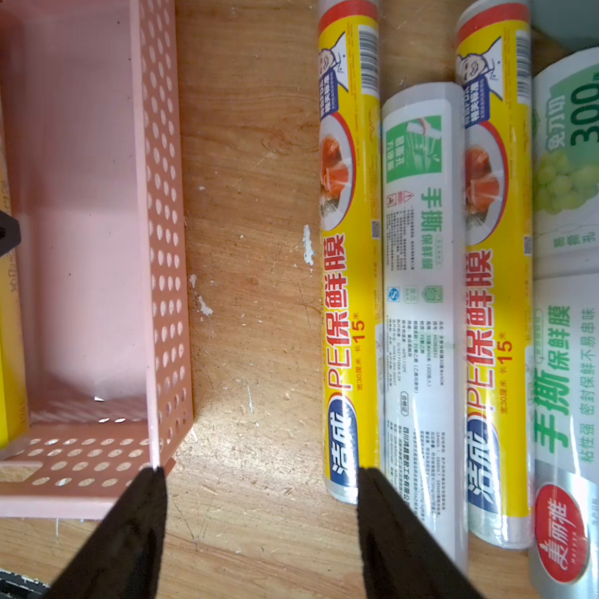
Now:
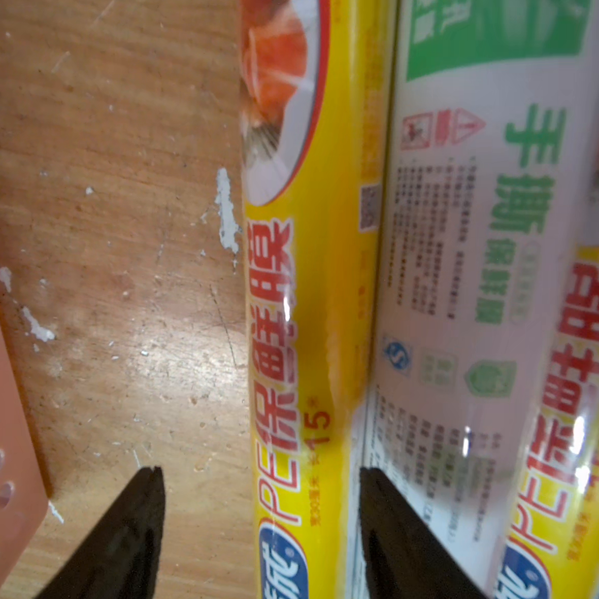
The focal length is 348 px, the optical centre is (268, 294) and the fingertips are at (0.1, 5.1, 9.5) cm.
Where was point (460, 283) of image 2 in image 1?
[414, 254]
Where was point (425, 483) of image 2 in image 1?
[412, 354]
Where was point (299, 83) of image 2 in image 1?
[345, 184]
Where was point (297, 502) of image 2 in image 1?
[350, 375]
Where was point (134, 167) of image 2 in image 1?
[264, 225]
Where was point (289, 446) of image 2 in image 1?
[345, 341]
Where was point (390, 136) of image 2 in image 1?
[382, 203]
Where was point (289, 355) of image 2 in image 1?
[344, 293]
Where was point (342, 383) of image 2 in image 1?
[369, 308]
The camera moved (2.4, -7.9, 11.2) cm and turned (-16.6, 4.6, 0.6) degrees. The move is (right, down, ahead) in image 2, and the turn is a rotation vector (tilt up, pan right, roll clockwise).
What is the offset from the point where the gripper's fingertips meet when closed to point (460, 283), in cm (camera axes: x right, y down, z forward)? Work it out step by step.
Match in image 1: (414, 254)
Lens distortion: small
With the camera's turn undone = (414, 254) rotated by (16.6, -4.6, -0.6) degrees = (391, 147)
Shift in y = 147 − 283 = -136 px
Pixels from centre = 147 − 294 = -147 px
Depth = (focal length × move down − pixels from centre × move ahead) ÷ shift = (348 × (-7.9) − (-147) × 11.2) ÷ (-136) = (-2749.2 − (-1646.4)) ÷ (-136) = -1102.8 ÷ (-136) = 8.1 cm
Right of the camera = (x − centre x) × depth ÷ focal length = (460 − 268) × 8.1 ÷ 348 = 4.5 cm
Down from the camera = (y − centre y) × depth ÷ focal length = (283 − 294) × 8.1 ÷ 348 = -0.3 cm
From the fingertips = (right, down, depth) − fingertips = (4.5, -0.3, 8.1) − (0.1, 5.1, 9.5) = (4.4, -5.4, -1.4) cm
Between the fingers? no
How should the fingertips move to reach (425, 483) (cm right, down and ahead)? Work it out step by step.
Match in image 1: (412, 354)
Lens distortion: small
With the camera's turn undone = (412, 354) rotated by (16.6, -4.6, -0.6) degrees = (379, 251)
Shift in y = 251 − 483 = -232 px
Pixels from centre = 251 − 294 = -43 px
Depth = (focal length × move down − pixels from centre × move ahead) ÷ shift = (348 × (-7.9) − (-43) × 11.2) ÷ (-232) = (-2749.2 − (-481.6)) ÷ (-232) = -2267.6 ÷ (-232) = 9.8 cm
Right of the camera ≈ 4.4 cm
Down from the camera ≈ 5.0 cm
From the fingertips = (right, down, depth) − fingertips = (4.4, 5.0, 9.8) − (0.1, 5.1, 9.5) = (4.3, -0.1, 0.3) cm
Between the fingers? maybe
